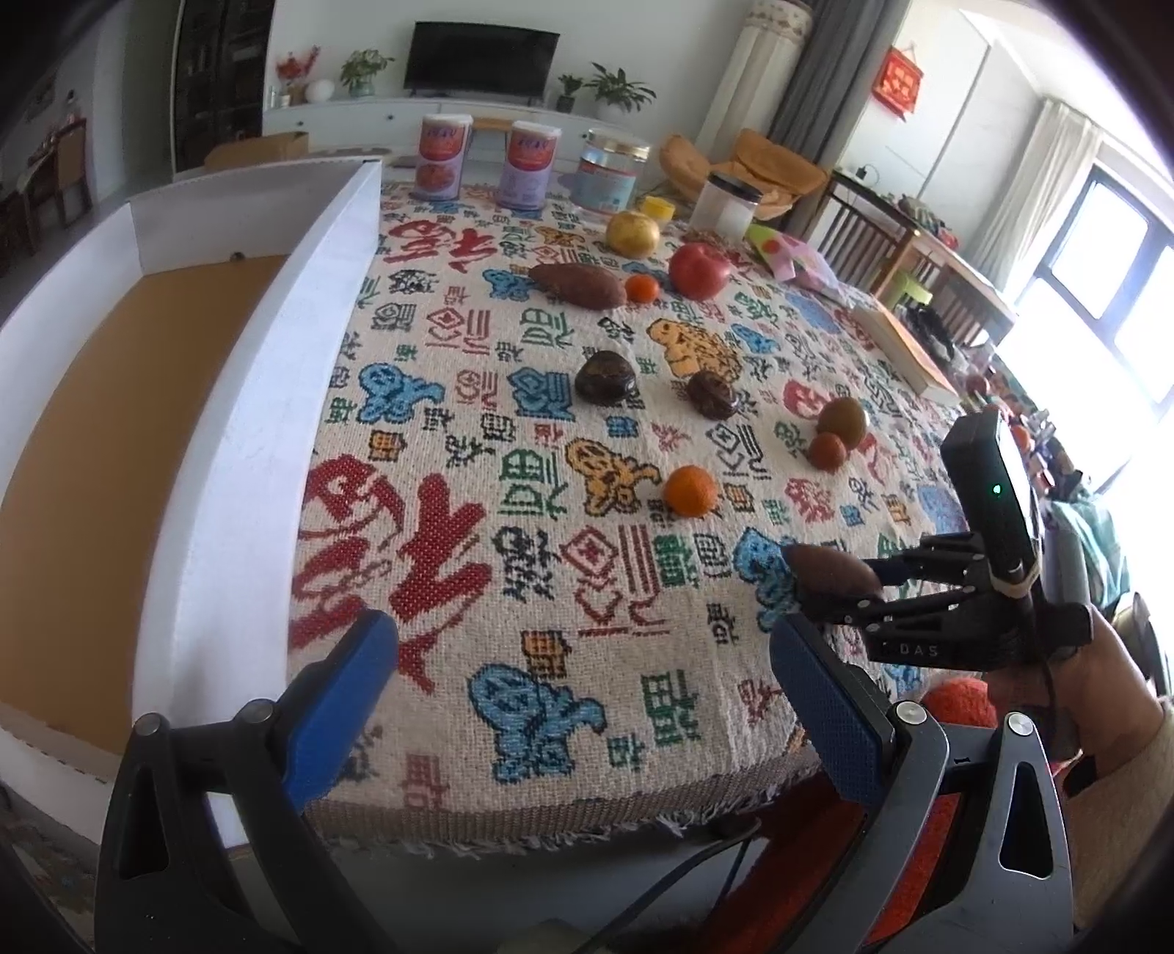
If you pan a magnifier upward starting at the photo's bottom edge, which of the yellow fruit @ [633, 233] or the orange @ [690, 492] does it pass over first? the orange
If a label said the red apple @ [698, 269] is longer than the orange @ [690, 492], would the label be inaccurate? no
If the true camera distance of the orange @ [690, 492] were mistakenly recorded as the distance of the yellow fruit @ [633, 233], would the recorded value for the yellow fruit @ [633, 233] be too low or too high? too low
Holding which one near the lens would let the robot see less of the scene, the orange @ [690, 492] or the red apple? the red apple
